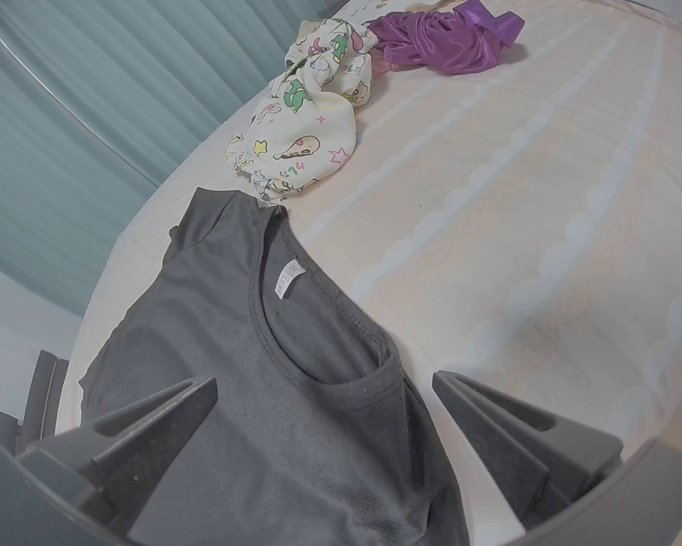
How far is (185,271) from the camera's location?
27.0cm

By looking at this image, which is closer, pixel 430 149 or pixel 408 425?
pixel 408 425

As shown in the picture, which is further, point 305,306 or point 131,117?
point 131,117

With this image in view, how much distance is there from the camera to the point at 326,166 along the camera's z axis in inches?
8.91

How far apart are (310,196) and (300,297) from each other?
4.50 inches

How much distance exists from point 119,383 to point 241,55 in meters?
1.65

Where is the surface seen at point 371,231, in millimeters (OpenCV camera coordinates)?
(23, -30, 176)

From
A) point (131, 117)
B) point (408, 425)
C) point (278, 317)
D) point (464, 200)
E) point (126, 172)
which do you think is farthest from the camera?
point (126, 172)

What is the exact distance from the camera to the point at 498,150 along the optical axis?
154mm

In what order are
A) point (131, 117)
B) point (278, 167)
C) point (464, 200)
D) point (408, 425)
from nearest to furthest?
point (408, 425) < point (464, 200) < point (278, 167) < point (131, 117)

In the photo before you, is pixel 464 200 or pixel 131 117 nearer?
pixel 464 200

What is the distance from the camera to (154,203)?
792 millimetres

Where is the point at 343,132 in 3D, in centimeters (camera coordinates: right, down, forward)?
(0.5, -14.8, 22.8)

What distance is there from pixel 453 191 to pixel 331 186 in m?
0.12

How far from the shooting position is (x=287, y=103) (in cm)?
23.7

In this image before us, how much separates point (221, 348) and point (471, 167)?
0.24 meters

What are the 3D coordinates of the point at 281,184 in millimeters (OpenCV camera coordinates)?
(-60, -89, 226)

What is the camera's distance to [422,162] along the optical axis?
0.19 m

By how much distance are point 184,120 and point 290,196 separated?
1489mm

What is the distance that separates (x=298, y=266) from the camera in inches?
7.44

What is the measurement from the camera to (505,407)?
63mm

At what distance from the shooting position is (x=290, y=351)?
15.2 centimetres

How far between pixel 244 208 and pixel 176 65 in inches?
58.44
